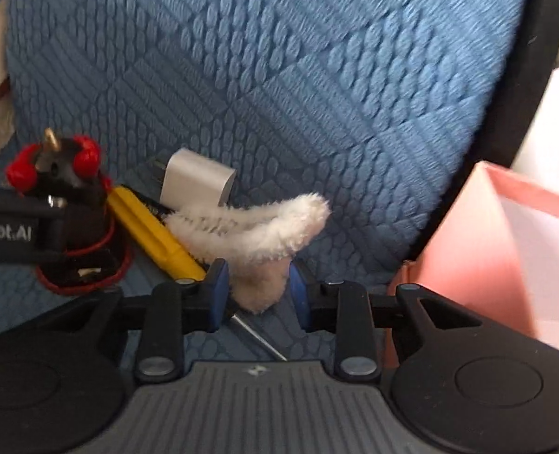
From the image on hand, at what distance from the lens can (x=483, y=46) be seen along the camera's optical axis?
0.130 m

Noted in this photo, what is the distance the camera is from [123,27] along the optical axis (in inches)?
6.76

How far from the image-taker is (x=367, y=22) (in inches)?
5.73

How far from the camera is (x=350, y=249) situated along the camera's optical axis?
236mm

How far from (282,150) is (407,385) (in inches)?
6.89

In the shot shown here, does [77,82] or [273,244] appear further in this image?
[77,82]

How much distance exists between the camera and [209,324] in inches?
3.60

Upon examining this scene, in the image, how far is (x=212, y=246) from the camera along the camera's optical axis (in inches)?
7.55

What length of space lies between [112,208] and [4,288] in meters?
0.094

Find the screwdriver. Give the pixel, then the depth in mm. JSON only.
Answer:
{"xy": [156, 233], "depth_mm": 197}

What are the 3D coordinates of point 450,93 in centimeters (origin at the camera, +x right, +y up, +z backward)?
(8.9, 6.5, -15.2)

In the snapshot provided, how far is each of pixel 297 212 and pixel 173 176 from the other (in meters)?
0.101

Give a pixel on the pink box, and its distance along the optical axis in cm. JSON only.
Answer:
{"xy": [500, 251], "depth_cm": 11.5}

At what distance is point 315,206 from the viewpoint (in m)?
0.159

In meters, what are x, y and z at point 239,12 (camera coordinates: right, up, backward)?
(-0.020, 0.113, -0.157)

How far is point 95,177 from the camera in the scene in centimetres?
16.4

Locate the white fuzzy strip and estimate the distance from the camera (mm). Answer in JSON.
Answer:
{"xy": [253, 233], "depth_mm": 171}

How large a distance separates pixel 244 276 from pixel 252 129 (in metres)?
0.090

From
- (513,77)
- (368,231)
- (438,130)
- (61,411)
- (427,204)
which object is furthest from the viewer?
(368,231)

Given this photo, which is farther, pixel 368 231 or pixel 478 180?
pixel 368 231
